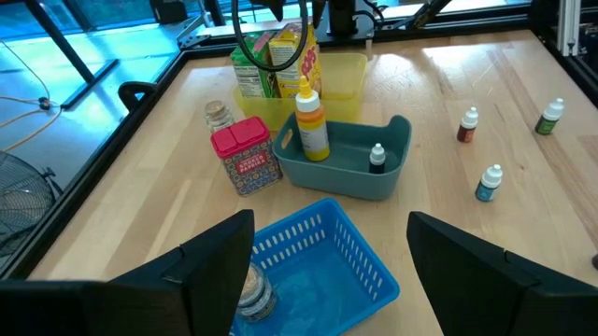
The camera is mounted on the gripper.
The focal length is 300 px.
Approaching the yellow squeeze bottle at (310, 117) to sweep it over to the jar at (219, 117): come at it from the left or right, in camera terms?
right
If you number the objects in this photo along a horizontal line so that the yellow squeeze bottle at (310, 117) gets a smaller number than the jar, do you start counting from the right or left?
right
